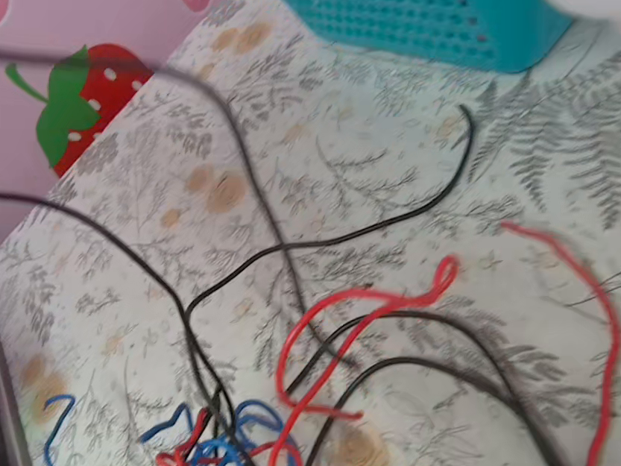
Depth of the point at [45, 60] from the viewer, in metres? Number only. 0.555
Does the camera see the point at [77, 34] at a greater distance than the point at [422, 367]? Yes.
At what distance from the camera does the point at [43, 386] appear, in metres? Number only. 0.363
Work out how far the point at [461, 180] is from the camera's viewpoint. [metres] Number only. 0.297
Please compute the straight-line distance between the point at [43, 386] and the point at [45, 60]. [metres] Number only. 0.359
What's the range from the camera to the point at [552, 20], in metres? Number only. 0.294
